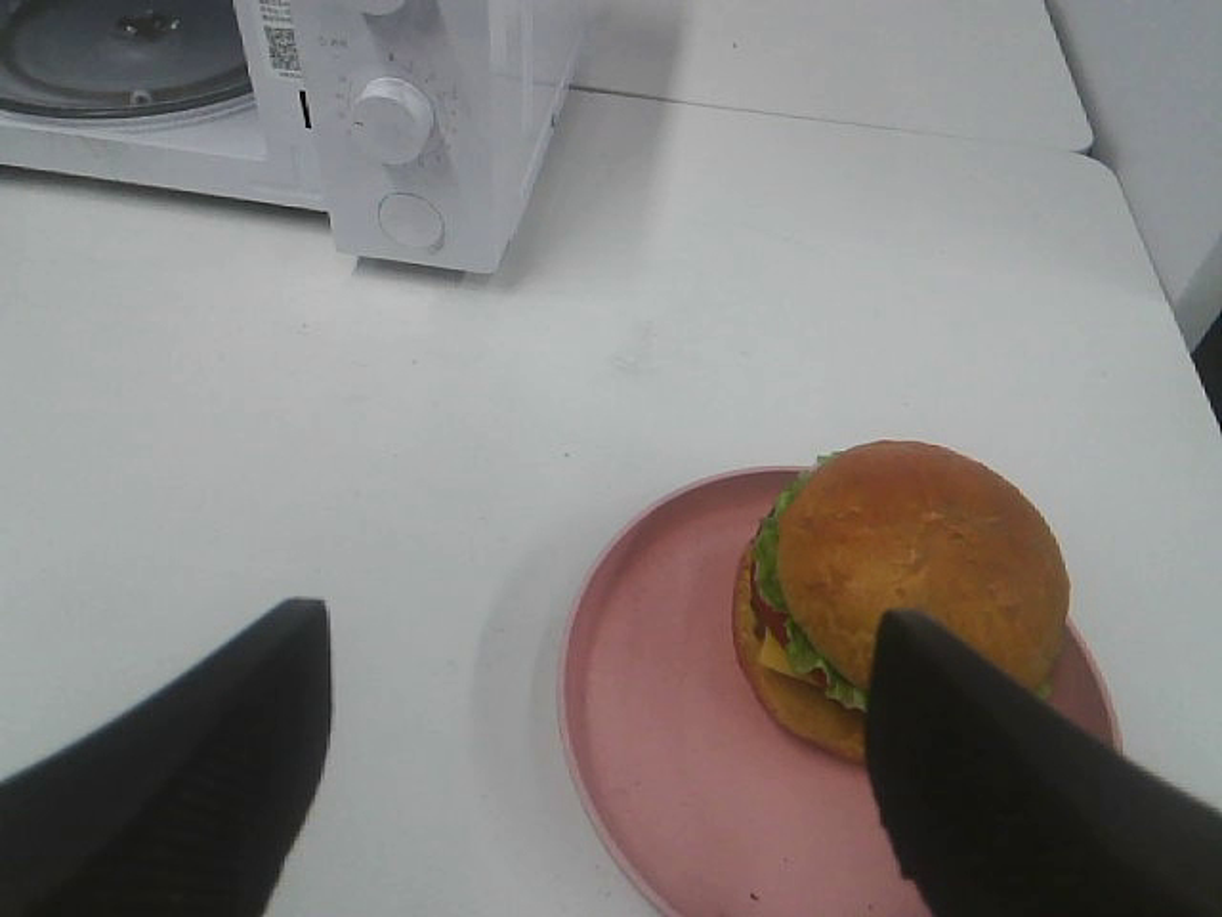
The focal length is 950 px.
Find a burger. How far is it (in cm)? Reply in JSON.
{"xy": [913, 568], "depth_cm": 28.8}
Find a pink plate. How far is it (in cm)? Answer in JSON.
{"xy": [650, 717], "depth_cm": 36.2}
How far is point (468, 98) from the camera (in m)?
0.453
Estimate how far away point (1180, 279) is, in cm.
56.0
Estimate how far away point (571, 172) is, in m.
0.622
